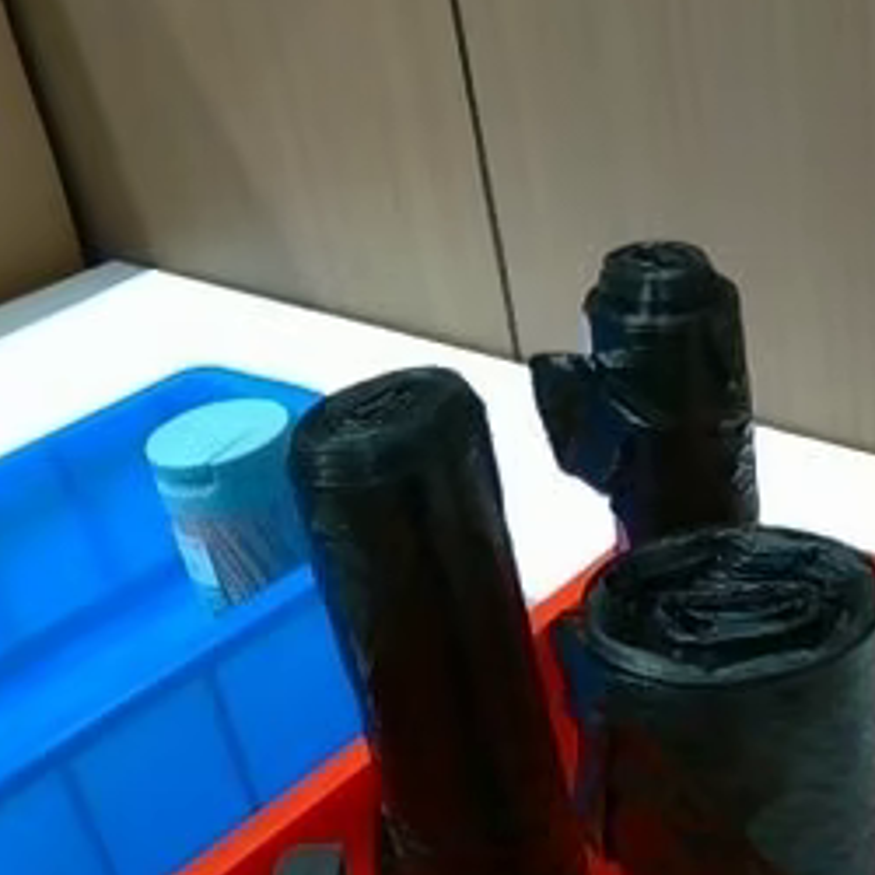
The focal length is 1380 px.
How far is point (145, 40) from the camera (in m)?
0.798
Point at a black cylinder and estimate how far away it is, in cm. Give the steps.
Location: (484, 873)
Edge pixels: (365, 725), (540, 689)
Size in the image = √((540 - 365)² + (725 - 689)²) = 179 px
True size ≈ 3.8 cm
Depth = focal length × true size / size in the image = 1380 × 3.8 / 179 = 29.3 cm
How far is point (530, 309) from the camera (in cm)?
68.2
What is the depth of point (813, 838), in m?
0.204
